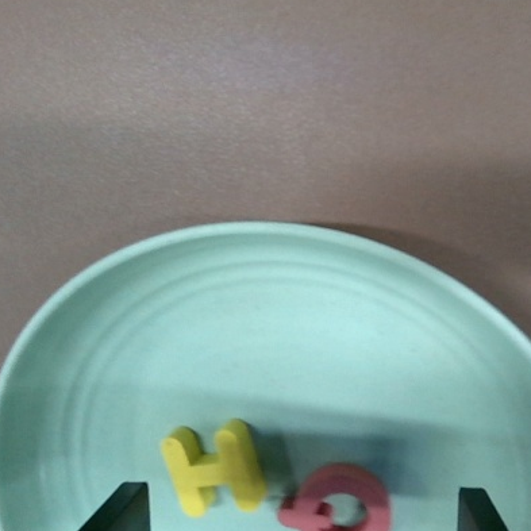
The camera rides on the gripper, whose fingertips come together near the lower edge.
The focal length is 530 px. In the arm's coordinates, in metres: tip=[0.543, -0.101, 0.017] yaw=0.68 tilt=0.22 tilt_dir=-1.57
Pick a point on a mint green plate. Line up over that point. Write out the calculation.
Mint green plate: pixel (323, 337)
Going straight down, the gripper lands at: (312, 492)
Gap right in the picture ~ 0.004 m
Gap up in the picture ~ 0.052 m
Picture right, in the arm's axes = (cos(yaw), sin(yaw)) = (cos(0.68), sin(0.68)) = (0.778, 0.629)
Picture up, in the arm's axes = (-sin(yaw), cos(yaw)) = (-0.629, 0.778)
Move = gap right * picture right + gap up * picture up = 0.004 * (0.778, 0.629) + 0.052 * (-0.629, 0.778) = (-0.030, 0.043) m
New position = tip + move = (0.543, -0.101) + (-0.030, 0.043) = (0.513, -0.058) m
Length of the move = sqrt((-0.030)**2 + 0.043**2) = 0.052 m
Already lined up (within 0.02 m)? 0.052 >= 0.02, so no
